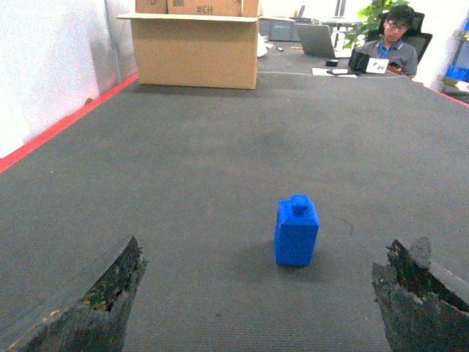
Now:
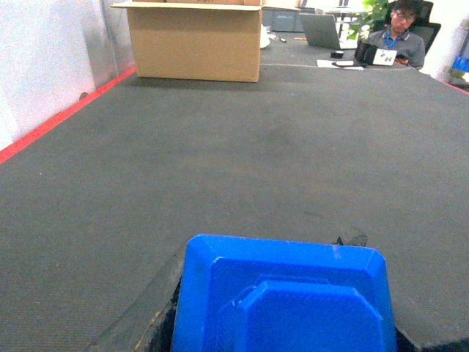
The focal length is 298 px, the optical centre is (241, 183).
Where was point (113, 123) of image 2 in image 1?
[118, 127]
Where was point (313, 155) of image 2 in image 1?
[306, 155]
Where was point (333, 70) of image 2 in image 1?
[327, 77]
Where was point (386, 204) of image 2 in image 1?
[372, 200]
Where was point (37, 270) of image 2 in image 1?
[53, 255]
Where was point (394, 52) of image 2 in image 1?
[386, 61]
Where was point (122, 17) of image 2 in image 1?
[125, 28]
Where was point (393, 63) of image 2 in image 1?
[385, 71]
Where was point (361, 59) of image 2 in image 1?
[355, 68]
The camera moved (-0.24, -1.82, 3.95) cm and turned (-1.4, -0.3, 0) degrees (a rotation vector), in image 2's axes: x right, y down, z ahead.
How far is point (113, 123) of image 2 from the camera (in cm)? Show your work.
Same point in image 1: (118, 127)
Lens distortion: small
With the camera's turn undone = (118, 127) rotated by (1.4, 0.3, 0) degrees = (119, 120)
Shift in x = 119 − 113 = 6 px, too small to triangulate
Depth ≈ 74.6 cm
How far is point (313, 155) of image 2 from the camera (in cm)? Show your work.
Same point in image 1: (306, 155)
Lens distortion: small
With the camera's turn undone = (306, 155) rotated by (1.4, 0.3, 0) degrees = (308, 148)
Shift in y = 148 − 155 = -7 px, too small to triangulate
Depth ≈ 62.4 cm
